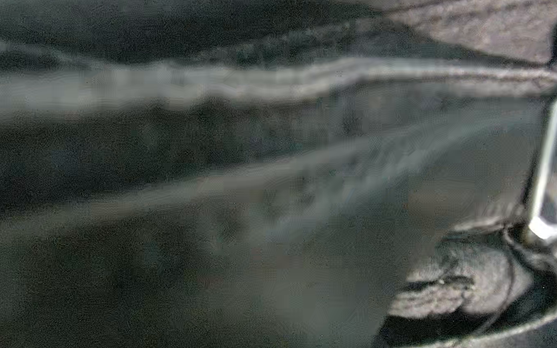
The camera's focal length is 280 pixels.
> Looking at this photo, is the surface at [380, 342] or the surface at [522, 10] farther from where the picture was taken?
Options: the surface at [522, 10] | the surface at [380, 342]
the surface at [380, 342]
> Find the depth of the surface at [513, 9].
Options: 2.5in | 1.3in
2.5in
> How far is the surface at [520, 20] from where the picture was taken?
Options: 25.2in | 11.8in | 2.6in | 5.5in
2.6in
> Not the pixel distance, the real one: how far is the surface at [380, 342] from the surface at [522, 10]?
Options: 2.7in | 3.8in
3.8in
